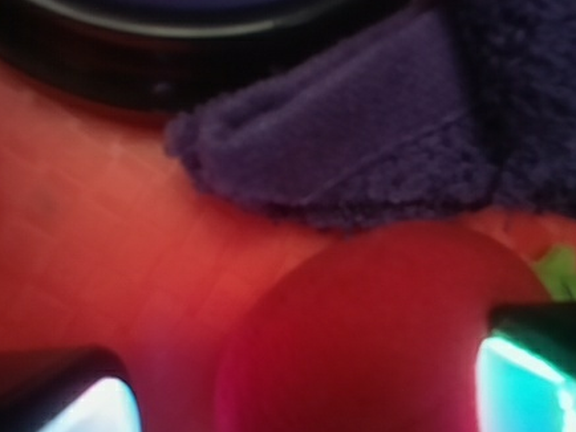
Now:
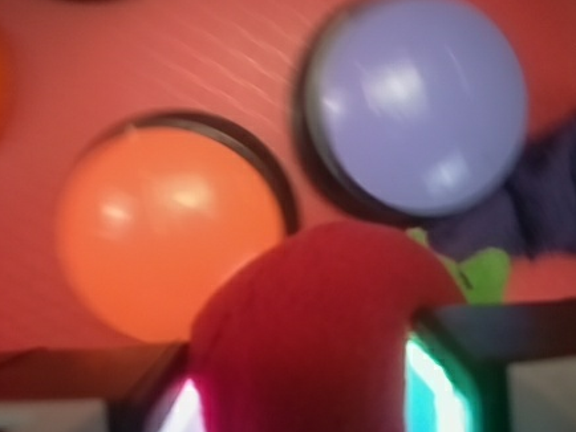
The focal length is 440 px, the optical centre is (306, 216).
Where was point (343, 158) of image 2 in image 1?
out of view
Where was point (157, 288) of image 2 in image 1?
out of view
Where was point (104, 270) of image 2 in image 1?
out of view
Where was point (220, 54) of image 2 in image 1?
out of view
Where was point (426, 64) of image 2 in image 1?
out of view
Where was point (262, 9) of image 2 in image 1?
out of view
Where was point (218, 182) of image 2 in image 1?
out of view
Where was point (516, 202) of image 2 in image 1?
[462, 31]
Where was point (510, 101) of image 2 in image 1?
out of view
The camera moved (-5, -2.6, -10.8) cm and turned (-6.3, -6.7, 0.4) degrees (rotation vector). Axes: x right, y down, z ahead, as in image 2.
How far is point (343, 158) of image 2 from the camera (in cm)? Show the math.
Same point in image 1: out of view, so can't triangulate
Estimated depth ≈ 14.3 cm
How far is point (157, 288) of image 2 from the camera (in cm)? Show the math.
Same point in image 1: out of view, so can't triangulate
Estimated depth ≈ 14.2 cm
